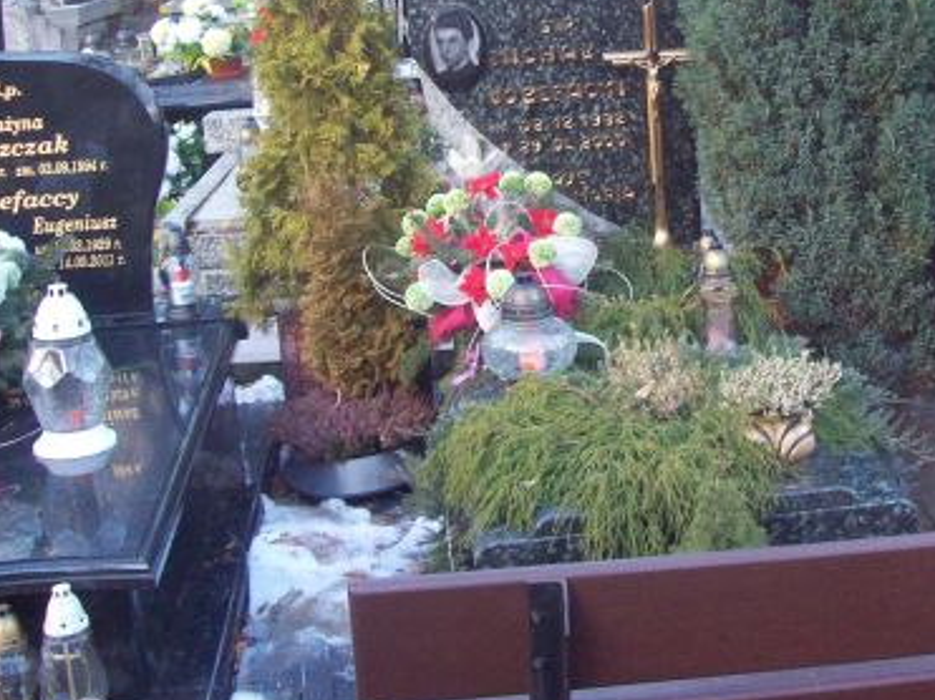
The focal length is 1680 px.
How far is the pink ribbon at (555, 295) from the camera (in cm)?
430.0
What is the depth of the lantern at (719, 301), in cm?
425.0
